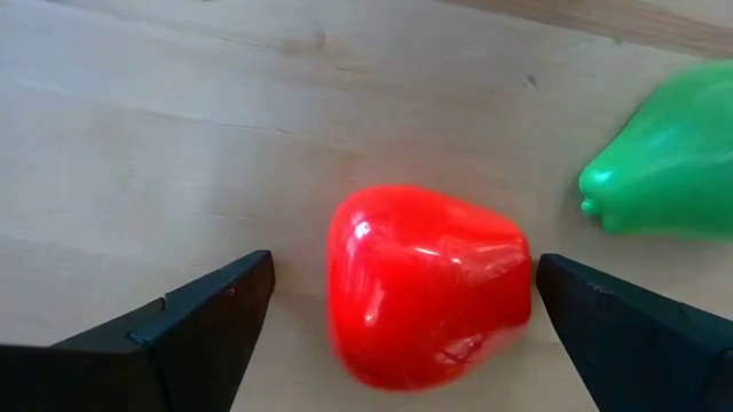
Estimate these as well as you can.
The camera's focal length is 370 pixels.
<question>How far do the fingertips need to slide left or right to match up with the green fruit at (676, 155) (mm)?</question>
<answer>62 mm right.</answer>
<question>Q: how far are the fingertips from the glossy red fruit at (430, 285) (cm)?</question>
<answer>2.7 cm.</answer>
